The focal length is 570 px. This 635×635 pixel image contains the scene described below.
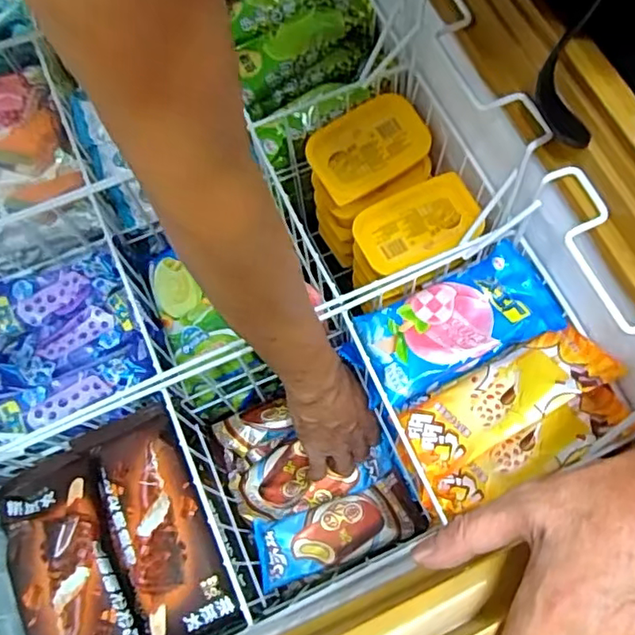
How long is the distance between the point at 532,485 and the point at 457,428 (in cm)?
20.9

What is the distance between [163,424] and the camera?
1.634ft

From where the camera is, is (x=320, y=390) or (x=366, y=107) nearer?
(x=320, y=390)

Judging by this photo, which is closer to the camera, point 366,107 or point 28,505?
point 28,505

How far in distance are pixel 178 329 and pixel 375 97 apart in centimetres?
32.4

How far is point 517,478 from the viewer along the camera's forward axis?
443mm

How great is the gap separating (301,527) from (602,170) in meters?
0.434

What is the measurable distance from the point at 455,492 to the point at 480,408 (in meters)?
0.075

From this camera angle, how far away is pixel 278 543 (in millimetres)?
578

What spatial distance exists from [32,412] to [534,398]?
45.4 centimetres

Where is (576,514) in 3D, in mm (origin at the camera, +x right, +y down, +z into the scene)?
(120, 91, 246)

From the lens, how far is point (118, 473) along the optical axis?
47.9 cm

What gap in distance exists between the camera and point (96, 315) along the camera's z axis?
60.4 centimetres

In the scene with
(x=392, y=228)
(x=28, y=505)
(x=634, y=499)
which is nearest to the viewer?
(x=634, y=499)

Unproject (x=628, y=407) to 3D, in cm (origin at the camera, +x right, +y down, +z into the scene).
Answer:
(25.4, 7.4, 44.1)

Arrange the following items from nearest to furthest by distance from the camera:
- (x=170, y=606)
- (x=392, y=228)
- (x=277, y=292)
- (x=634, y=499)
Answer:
(x=634, y=499), (x=277, y=292), (x=170, y=606), (x=392, y=228)

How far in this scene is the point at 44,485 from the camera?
1.675 feet

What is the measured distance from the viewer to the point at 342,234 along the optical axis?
65.4cm

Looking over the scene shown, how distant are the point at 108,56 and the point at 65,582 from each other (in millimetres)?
400

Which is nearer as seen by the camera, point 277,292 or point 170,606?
point 277,292

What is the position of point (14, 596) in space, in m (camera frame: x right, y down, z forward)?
(-0.246, 0.228, 0.458)

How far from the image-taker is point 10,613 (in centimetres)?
45.1

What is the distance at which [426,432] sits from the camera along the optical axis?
487 mm
